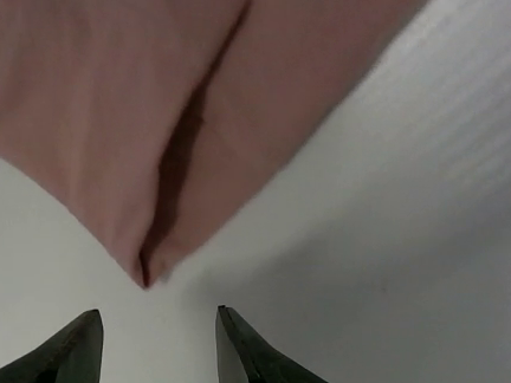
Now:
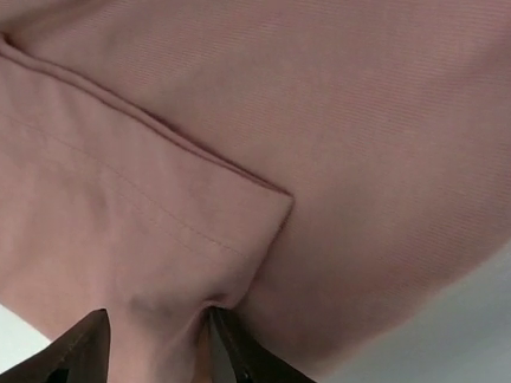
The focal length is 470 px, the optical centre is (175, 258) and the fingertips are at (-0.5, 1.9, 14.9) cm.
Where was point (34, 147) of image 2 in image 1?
out of view
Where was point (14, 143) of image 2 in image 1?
out of view
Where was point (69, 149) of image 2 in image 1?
out of view
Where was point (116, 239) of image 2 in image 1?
[98, 62]
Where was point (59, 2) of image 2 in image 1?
out of view
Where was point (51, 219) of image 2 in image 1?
[40, 52]
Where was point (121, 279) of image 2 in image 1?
[102, 102]
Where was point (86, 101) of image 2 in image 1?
out of view
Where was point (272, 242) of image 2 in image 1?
[230, 37]
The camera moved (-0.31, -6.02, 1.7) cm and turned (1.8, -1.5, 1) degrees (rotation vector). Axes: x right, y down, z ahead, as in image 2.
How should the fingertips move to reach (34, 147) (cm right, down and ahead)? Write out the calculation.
Same point in image 1: out of view, so can't triangulate
Estimated depth ~ 16.2 cm
Right of the camera = (x - centre x) * depth / focal length = (34 - 175) * 16.2 / 470 = -4.9 cm
Down from the camera = (y - centre y) * depth / focal length = (147 - 258) * 16.2 / 470 = -3.8 cm
From the fingertips = (right, down, depth) - fingertips = (-4.9, -3.8, 16.2) - (-0.5, 1.9, 14.9) = (-4.4, -5.7, 1.3) cm
Between the fingers? no
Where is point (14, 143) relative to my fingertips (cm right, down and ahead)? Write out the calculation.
Same point in image 1: out of view, so can't triangulate
Estimated depth ~ 16.5 cm
Right of the camera = (x - centre x) * depth / focal length = (14 - 175) * 16.5 / 470 = -5.7 cm
Down from the camera = (y - centre y) * depth / focal length = (143 - 258) * 16.5 / 470 = -4.0 cm
From the fingertips = (right, down, depth) - fingertips = (-5.7, -4.0, 16.5) - (-0.5, 1.9, 14.9) = (-5.2, -5.9, 1.6) cm
Between the fingers? no
